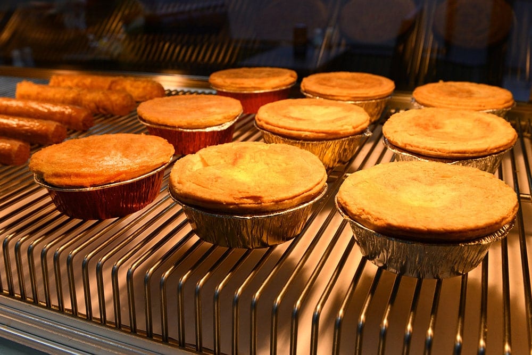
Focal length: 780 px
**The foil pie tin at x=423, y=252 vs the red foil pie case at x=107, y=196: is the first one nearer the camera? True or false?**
True

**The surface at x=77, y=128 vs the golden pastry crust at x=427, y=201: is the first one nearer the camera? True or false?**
False

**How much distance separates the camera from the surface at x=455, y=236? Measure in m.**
0.515 m

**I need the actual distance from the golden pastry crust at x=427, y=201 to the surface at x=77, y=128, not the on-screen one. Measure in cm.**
43.5 cm

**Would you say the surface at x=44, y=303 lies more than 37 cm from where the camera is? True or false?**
True

